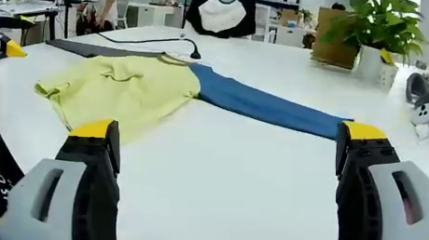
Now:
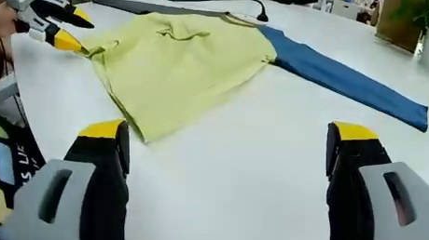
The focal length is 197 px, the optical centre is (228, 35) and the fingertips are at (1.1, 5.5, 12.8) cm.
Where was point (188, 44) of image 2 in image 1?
[126, 84]
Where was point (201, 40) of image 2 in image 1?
[137, 81]
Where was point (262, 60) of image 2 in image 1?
[186, 96]
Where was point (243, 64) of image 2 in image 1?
[171, 100]
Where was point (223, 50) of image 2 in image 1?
[155, 88]
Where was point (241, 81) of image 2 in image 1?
[166, 115]
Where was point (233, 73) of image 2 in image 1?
[161, 108]
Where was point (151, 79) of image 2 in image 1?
[97, 114]
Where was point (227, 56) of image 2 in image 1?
[157, 93]
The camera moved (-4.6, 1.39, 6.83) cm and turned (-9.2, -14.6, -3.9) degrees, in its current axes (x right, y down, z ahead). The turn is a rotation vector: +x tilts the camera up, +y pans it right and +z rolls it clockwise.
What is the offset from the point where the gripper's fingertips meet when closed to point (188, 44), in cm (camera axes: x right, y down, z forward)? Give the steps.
Match in image 1: (126, 84)
Lens distortion: too large to triangulate
Estimated depth ≈ 34.3 cm
Right of the camera = (x − centre x) × depth / focal length = (188 − 228) × 34.3 / 197 = -7.0 cm
Down from the camera = (y − centre y) × depth / focal length = (44 − 35) × 34.3 / 197 = 1.6 cm
Offset = (right, down, depth) − fingertips = (-7.0, 1.6, 34.3) − (1.1, 5.5, 12.8) = (-8.1, -3.9, 21.5) cm
If I closed now, would that point be between the fingertips? no
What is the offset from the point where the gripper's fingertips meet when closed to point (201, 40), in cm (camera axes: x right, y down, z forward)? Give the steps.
Match in image 1: (137, 81)
Lens distortion: too large to triangulate
Estimated depth ≈ 36.0 cm
Right of the camera = (x − centre x) × depth / focal length = (201 − 228) × 36.0 / 197 = -4.9 cm
Down from the camera = (y − centre y) × depth / focal length = (40 − 35) × 36.0 / 197 = 0.9 cm
Offset = (right, down, depth) − fingertips = (-4.9, 0.9, 36.0) − (1.1, 5.5, 12.8) = (-6.0, -4.6, 23.2) cm
If I closed now, would that point be between the fingertips? no
